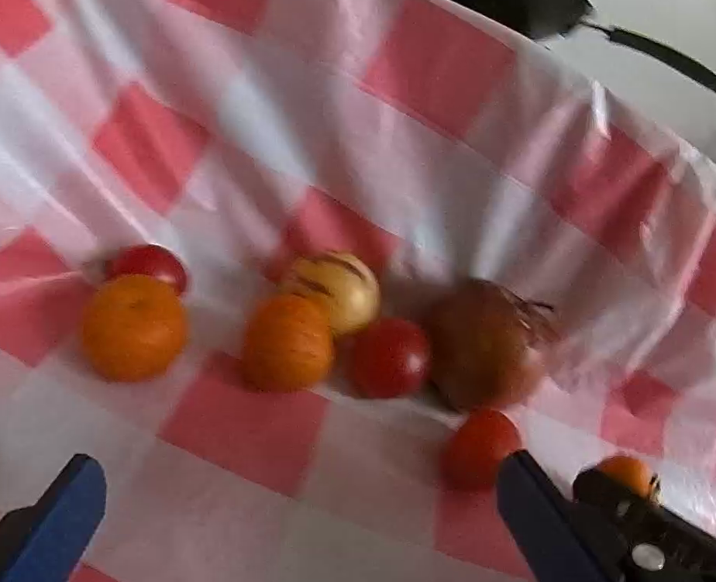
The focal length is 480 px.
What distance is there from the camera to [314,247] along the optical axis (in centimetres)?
24.2

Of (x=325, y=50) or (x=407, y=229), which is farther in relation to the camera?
(x=407, y=229)

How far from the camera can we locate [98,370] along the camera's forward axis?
165 millimetres

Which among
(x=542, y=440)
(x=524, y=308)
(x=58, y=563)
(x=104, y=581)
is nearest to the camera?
(x=58, y=563)

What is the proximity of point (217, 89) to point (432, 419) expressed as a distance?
0.632 feet

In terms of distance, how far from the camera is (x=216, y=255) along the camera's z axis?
0.775ft

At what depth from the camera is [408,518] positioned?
0.561ft

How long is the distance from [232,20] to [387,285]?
0.157 meters

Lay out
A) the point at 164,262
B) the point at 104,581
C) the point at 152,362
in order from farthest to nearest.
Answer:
the point at 164,262
the point at 152,362
the point at 104,581

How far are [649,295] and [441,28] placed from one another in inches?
6.73

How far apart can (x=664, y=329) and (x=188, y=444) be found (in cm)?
25.6

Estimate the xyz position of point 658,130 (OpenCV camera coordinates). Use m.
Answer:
(0.149, -0.080, 0.192)

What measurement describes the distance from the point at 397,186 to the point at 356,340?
78 millimetres

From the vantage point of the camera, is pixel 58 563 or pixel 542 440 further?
pixel 542 440

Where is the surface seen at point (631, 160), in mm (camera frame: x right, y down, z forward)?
(135, -65, 201)

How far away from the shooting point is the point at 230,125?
8.75 inches

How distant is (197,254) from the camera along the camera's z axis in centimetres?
23.2

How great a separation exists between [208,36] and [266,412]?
181 mm

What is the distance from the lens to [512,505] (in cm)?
9.9

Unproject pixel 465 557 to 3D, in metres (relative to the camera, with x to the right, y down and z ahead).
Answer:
(0.045, 0.104, 0.165)

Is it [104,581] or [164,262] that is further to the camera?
[164,262]

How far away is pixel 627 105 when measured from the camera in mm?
191

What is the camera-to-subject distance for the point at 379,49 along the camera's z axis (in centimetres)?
20.2
